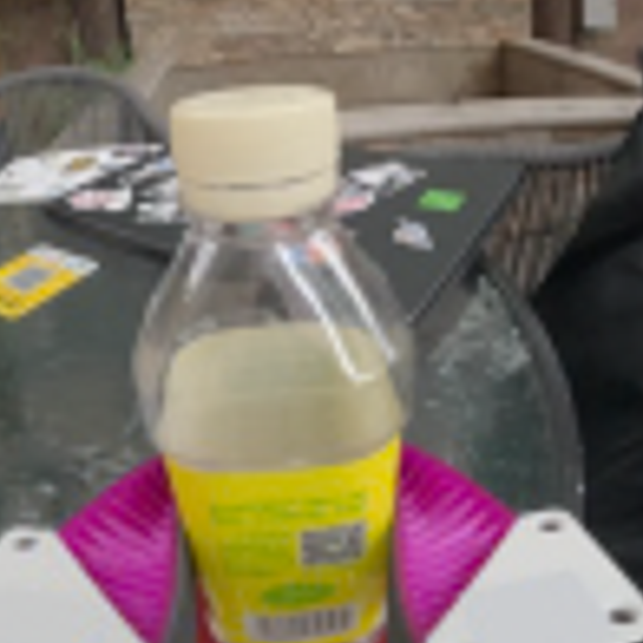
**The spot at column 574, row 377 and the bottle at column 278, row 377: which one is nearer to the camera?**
the bottle at column 278, row 377

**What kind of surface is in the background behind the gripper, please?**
A glass tabletop

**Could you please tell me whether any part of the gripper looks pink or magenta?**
Yes, the ribbed fingers of the gripper are magenta.

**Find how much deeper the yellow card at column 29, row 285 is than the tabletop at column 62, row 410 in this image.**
about 113 mm

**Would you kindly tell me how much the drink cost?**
Sorry, I can't tell its price from a photo.

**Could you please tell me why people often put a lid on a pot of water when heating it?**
A lid keeps the heat in, so the water boils sooner.

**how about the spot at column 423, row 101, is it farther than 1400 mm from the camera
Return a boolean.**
true

